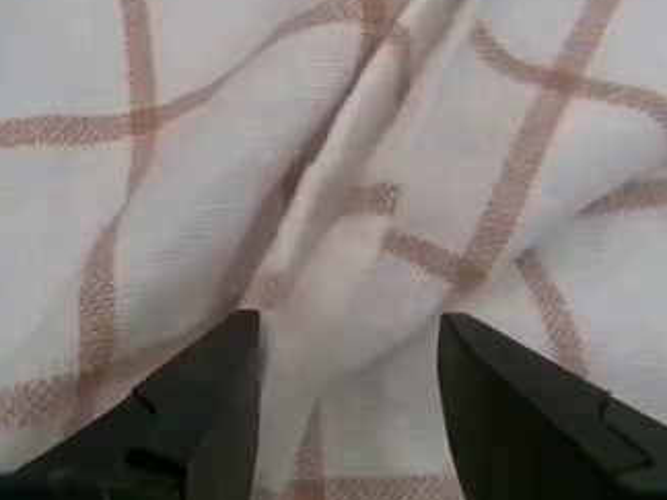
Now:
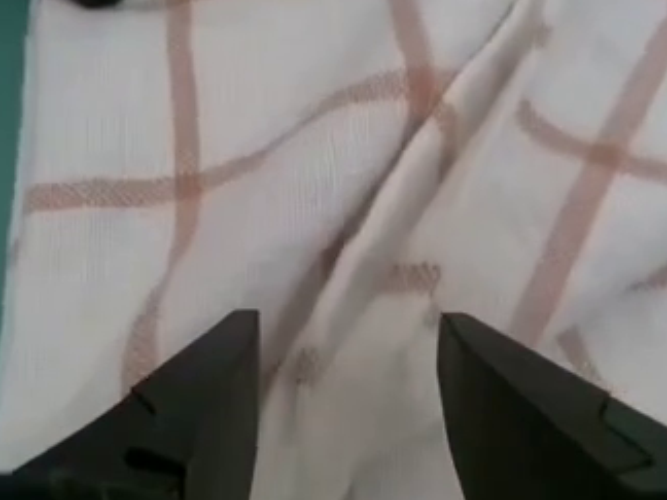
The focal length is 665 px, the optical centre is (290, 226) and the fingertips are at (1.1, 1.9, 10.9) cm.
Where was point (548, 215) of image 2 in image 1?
[505, 139]
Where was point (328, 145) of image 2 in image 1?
[283, 70]
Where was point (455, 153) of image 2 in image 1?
[412, 76]
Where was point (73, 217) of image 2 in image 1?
[28, 153]
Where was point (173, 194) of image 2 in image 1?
[130, 129]
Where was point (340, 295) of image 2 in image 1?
[302, 219]
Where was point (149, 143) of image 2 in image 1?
[103, 79]
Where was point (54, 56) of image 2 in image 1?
out of view
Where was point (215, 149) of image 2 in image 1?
[170, 83]
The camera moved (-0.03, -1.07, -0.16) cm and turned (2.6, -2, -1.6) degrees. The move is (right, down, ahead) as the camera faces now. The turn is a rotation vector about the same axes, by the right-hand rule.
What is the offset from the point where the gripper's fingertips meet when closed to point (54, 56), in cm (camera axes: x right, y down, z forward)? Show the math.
Same point in image 1: out of view, so can't triangulate
Depth by eye: about 16.8 cm
Right of the camera = (x - centre x) * depth / focal length = (54 - 290) * 16.8 / 665 = -6.0 cm
Down from the camera = (y - centre y) * depth / focal length = (56 - 226) * 16.8 / 665 = -4.3 cm
From the fingertips = (right, down, depth) - fingertips = (-6.0, -4.3, 16.8) - (1.1, 1.9, 10.9) = (-7.1, -6.2, 5.9) cm
If I closed now, would that point be between the fingertips? no
